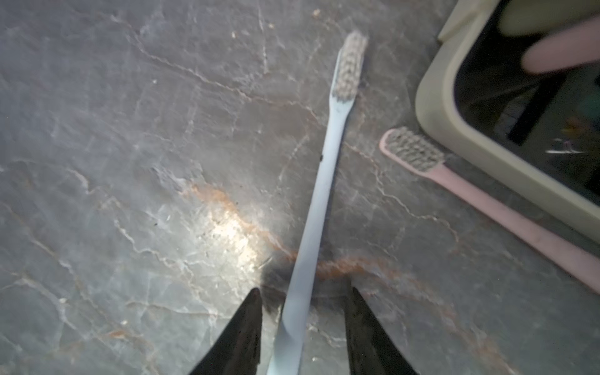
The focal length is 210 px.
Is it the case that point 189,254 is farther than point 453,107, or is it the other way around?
point 189,254

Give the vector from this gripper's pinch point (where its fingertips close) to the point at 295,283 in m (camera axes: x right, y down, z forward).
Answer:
(-0.003, -0.007, 0.001)

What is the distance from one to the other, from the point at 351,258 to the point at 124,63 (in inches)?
5.02

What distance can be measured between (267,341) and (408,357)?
67 millimetres

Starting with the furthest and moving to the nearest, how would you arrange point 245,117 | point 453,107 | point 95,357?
point 95,357 → point 245,117 → point 453,107

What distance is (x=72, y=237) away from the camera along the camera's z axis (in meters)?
0.10

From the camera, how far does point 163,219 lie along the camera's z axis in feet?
0.32

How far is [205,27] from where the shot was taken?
0.285 ft

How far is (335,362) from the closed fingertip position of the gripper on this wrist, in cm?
3.5

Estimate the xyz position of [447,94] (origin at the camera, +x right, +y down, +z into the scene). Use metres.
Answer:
(0.046, -0.026, 0.066)

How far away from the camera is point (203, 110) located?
9.1 cm

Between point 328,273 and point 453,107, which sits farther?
point 328,273

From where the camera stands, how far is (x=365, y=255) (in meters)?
0.09

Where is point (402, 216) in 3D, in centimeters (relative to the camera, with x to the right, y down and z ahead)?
(4.3, 1.4, 9.1)

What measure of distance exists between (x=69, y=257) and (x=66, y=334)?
41 mm

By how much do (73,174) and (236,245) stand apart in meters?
0.08

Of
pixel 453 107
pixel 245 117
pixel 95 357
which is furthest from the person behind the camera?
pixel 95 357

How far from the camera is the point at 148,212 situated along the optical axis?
9.9cm

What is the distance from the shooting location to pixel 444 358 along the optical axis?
98 millimetres

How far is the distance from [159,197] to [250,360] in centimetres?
7.5

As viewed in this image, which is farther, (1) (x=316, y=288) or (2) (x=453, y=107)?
(1) (x=316, y=288)

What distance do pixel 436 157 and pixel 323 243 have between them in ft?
0.18

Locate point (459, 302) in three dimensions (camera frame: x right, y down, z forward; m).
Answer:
(0.071, 0.050, 0.094)

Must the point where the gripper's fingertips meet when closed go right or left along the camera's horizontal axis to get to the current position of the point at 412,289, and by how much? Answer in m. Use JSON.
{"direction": "right", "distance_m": 0.050}

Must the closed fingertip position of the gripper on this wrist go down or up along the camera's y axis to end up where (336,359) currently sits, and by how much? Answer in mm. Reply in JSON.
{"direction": "down", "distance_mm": 30}

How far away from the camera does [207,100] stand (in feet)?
0.30

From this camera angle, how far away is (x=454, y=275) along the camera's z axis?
93mm
